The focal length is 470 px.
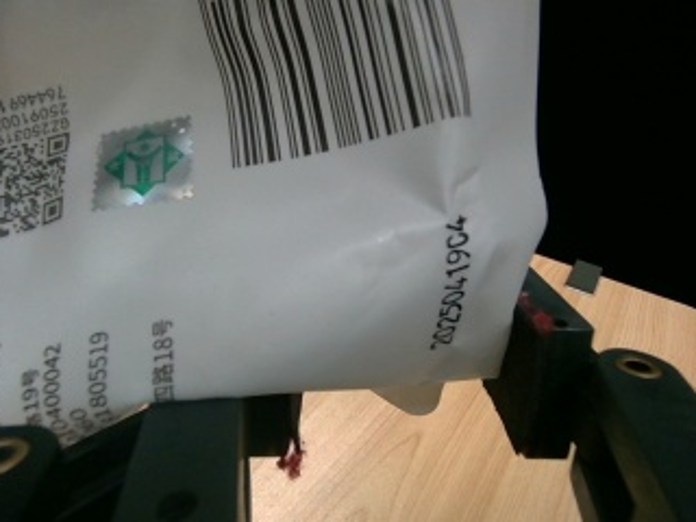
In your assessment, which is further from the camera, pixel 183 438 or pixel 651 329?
pixel 651 329

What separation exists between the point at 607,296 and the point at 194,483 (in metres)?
0.36

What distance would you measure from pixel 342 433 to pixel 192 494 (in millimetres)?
187

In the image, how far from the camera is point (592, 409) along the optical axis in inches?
2.74

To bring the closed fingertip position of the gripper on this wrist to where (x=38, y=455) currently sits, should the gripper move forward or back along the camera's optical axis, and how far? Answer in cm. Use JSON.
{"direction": "back", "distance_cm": 6.1}

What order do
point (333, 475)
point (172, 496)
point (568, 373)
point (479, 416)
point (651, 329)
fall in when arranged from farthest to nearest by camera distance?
1. point (651, 329)
2. point (479, 416)
3. point (333, 475)
4. point (568, 373)
5. point (172, 496)

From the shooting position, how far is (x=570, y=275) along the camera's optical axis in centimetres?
36.7

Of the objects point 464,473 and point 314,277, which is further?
point 464,473

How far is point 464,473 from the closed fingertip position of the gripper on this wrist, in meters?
0.14

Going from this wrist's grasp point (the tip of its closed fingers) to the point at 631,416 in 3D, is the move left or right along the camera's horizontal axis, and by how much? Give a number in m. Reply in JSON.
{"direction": "right", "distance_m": 0.027}

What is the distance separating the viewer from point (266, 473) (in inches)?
8.02

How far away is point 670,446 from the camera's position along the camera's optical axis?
0.180 ft

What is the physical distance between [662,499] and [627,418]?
0.039 ft

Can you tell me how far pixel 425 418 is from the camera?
0.24 meters

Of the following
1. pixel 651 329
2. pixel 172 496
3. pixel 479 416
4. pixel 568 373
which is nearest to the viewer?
pixel 172 496

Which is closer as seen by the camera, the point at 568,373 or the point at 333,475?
the point at 568,373

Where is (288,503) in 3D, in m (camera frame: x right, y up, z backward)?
(-0.025, -0.100, -0.193)

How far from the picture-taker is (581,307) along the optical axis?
1.095ft

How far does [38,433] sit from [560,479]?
0.22 metres

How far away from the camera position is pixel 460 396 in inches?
9.90

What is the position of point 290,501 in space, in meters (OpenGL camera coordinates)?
(-0.024, -0.099, -0.194)

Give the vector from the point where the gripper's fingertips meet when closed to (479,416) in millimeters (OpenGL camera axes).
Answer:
(58, -72, -128)

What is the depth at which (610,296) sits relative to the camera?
34.7 centimetres

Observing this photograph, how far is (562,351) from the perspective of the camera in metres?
0.07

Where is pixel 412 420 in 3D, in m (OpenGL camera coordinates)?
(0.032, -0.079, -0.235)

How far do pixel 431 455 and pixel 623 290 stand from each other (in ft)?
0.75
